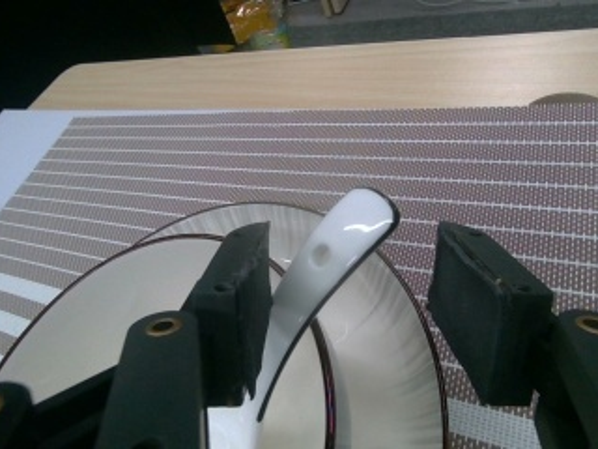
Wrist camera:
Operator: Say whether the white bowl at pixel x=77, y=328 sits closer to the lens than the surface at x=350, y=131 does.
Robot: Yes.
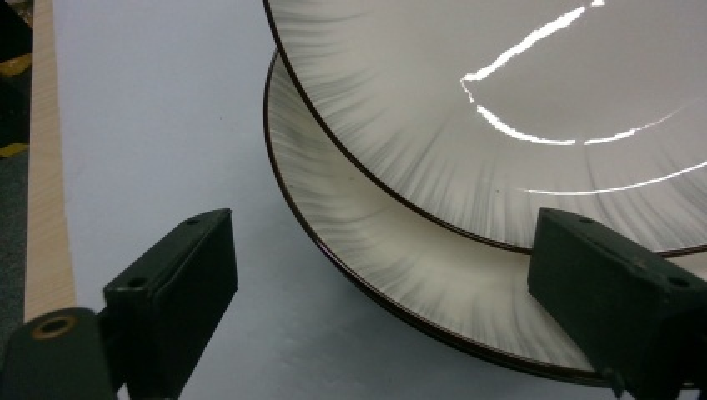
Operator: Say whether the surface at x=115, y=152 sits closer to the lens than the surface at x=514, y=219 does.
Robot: No.
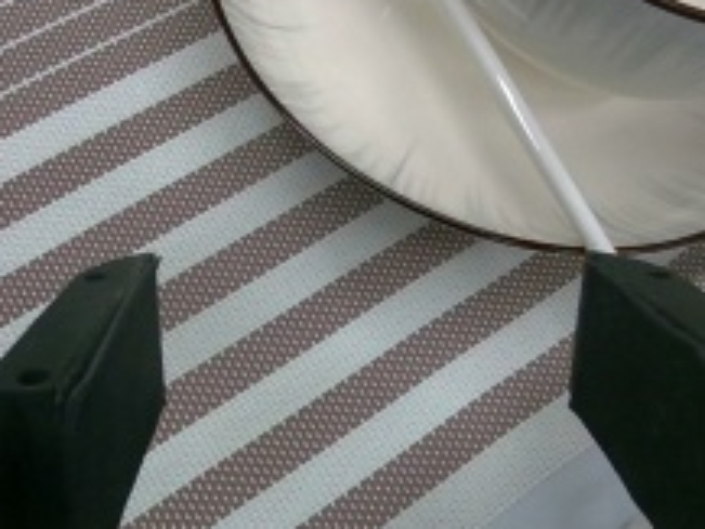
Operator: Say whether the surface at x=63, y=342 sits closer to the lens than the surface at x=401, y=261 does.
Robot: Yes.
